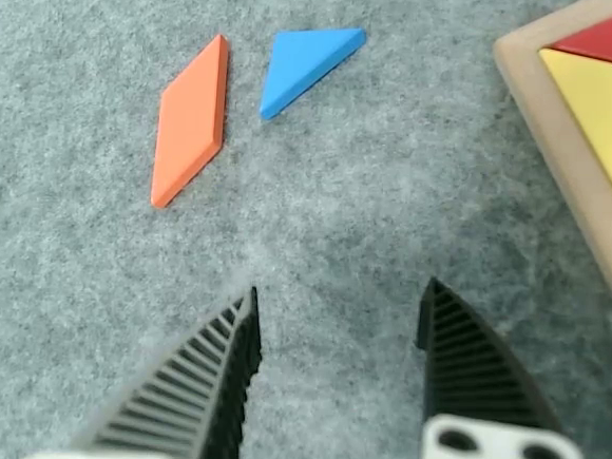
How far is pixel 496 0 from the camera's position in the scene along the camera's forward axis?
17.5 centimetres

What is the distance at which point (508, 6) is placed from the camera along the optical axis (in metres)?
0.173

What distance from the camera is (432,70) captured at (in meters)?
0.176

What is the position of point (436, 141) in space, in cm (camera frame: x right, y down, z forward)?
(4.6, -3.1, 16.9)

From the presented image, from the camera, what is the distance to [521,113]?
0.163m

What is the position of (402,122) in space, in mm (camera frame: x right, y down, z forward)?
(35, -39, 174)

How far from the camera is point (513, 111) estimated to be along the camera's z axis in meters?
0.165

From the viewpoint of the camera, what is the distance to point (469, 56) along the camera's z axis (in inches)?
6.84

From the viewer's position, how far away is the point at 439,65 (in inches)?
6.92

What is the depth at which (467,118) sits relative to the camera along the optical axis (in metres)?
0.168

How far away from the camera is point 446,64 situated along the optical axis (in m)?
0.175

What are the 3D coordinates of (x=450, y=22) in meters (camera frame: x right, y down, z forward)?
(0.053, -0.077, 0.179)
